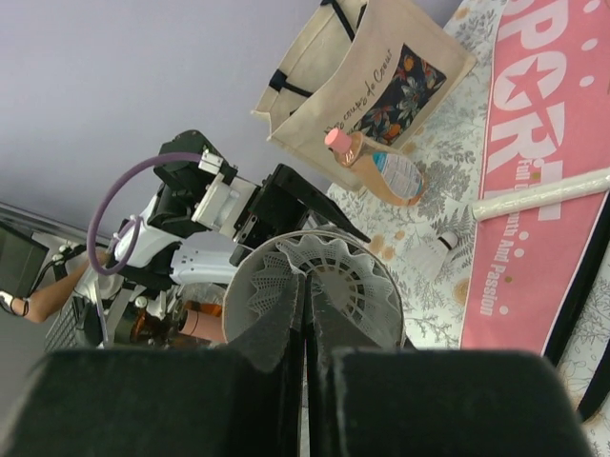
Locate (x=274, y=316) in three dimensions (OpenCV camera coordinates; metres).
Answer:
(-0.009, 0.022, 0.098)

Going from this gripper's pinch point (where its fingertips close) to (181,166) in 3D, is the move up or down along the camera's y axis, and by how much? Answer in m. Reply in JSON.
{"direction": "up", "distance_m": 0.091}

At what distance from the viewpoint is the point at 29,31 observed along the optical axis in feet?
2.058

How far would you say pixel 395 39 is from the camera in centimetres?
59.7

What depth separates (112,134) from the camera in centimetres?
75.3

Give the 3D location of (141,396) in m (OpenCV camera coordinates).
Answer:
(-0.014, 0.014, 0.031)

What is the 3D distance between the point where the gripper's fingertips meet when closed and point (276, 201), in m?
0.253

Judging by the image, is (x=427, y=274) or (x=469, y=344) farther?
(x=427, y=274)

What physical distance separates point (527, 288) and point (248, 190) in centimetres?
34.7

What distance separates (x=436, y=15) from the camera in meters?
0.830

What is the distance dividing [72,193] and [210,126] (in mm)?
327

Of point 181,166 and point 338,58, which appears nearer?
point 181,166

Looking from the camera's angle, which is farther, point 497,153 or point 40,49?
point 40,49

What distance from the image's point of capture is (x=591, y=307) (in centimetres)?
40.2

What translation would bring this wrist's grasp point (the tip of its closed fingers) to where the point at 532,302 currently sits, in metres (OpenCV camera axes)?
(0.264, 0.062, 0.284)

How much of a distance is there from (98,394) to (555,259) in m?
0.508

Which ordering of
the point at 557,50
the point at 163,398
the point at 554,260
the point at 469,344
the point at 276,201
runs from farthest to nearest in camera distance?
the point at 557,50 → the point at 469,344 → the point at 554,260 → the point at 276,201 → the point at 163,398

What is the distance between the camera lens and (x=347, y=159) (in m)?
0.597

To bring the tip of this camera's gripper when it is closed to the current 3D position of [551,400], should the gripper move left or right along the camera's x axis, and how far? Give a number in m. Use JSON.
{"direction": "right", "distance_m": 0.022}

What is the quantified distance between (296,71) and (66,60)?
42.1 centimetres

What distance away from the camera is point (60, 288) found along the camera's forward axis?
1237mm

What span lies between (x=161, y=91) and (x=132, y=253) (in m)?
0.347

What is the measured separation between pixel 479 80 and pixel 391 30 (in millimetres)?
193

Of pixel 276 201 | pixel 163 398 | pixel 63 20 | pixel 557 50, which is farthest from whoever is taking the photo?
pixel 63 20

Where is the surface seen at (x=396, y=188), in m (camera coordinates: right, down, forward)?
(0.150, -0.074, 0.634)

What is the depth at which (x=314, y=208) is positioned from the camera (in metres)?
0.397

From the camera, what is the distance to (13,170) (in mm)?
735
